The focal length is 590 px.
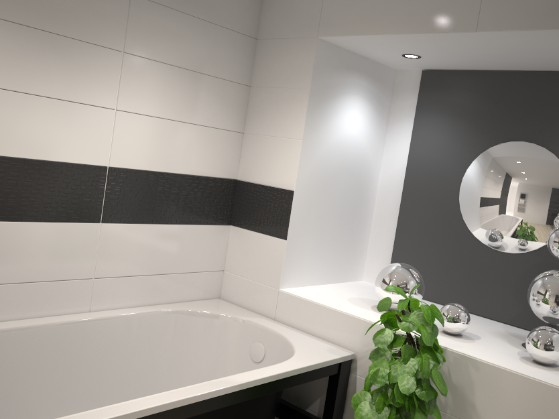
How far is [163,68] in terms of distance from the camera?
9.95 feet

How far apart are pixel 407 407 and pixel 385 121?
1.98 m

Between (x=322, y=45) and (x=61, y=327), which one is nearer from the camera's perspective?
(x=61, y=327)

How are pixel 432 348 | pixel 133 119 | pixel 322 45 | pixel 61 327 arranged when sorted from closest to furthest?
pixel 432 348 < pixel 61 327 < pixel 133 119 < pixel 322 45

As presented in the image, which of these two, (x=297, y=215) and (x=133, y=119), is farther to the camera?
(x=297, y=215)

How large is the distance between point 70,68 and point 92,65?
116mm

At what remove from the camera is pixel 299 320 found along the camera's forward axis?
3217 mm

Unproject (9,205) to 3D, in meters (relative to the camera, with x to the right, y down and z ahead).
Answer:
(-1.17, -0.02, 2.55)

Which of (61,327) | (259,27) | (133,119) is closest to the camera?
(61,327)

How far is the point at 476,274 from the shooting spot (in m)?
3.43

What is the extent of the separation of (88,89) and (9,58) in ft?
1.26

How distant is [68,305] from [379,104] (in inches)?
86.4

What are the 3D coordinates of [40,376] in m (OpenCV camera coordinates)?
(-1.08, 0.75, 2.68)

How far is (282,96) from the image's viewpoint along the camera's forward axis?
11.0ft

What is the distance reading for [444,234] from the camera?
11.7 ft

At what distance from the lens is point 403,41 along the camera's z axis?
9.89 ft

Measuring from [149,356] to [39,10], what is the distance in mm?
1778

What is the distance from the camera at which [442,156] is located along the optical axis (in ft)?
11.8

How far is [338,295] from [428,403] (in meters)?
1.00

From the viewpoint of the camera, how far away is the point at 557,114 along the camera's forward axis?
3.17 metres

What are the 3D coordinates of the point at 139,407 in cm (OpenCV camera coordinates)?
(-47, 66, 200)

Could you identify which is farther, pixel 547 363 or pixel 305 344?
pixel 305 344

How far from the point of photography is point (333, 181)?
353cm
